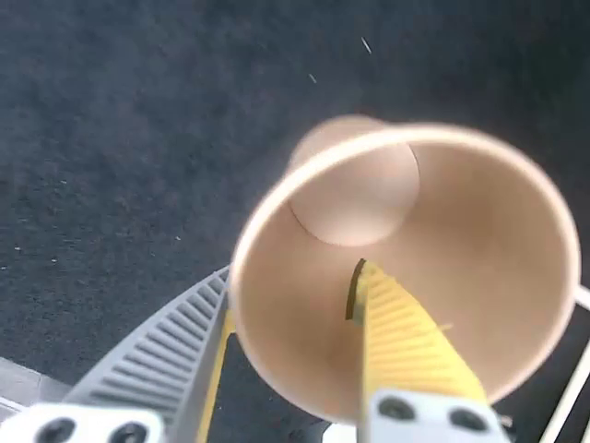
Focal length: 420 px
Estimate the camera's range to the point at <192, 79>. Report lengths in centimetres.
About 15.7 centimeters.
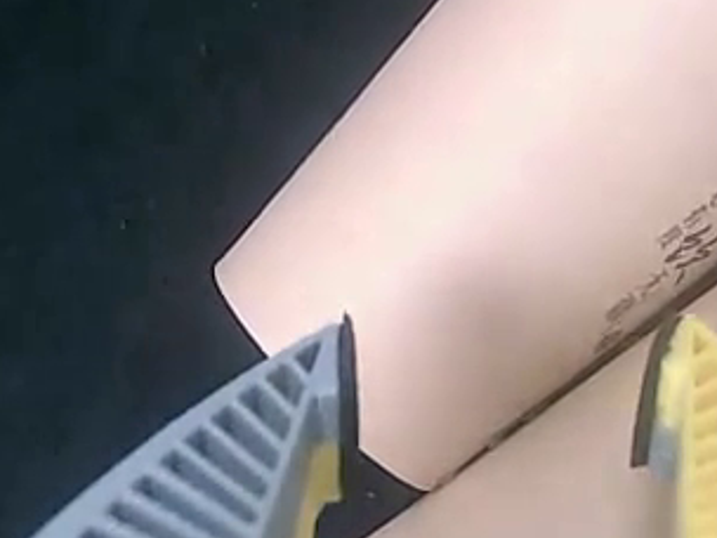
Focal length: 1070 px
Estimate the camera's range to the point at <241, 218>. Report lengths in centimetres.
About 21.7 centimeters.
